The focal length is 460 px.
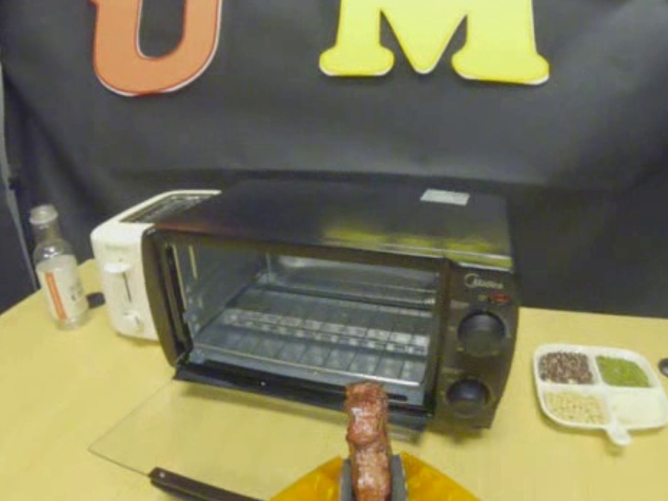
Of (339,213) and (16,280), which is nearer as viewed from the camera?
(339,213)

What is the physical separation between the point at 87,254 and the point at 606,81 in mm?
1023

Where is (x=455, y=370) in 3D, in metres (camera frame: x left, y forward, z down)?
(-0.100, 0.362, 0.114)

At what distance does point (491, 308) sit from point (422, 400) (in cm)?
13.1

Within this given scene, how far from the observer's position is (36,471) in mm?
328

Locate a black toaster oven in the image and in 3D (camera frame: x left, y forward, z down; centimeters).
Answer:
(341, 300), at (-0.9, 57.9, 7.1)

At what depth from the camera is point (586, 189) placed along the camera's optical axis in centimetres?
63.3

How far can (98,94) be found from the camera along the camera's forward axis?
75.2 centimetres

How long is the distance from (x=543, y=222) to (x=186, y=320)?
537 mm

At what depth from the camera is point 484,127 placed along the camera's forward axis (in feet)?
2.13

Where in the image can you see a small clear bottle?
(61,271)

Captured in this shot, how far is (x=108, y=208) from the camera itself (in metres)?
0.82

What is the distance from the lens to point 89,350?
54.6cm

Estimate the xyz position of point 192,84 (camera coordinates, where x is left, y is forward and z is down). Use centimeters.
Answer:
(24.7, 72.2, -32.7)

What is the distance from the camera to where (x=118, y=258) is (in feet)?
1.69

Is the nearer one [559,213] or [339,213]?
[339,213]

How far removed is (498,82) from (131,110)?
0.63 m

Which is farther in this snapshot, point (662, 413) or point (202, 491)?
point (662, 413)

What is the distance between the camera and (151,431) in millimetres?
407

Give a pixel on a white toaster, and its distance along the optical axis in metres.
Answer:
(128, 271), 0.515 metres
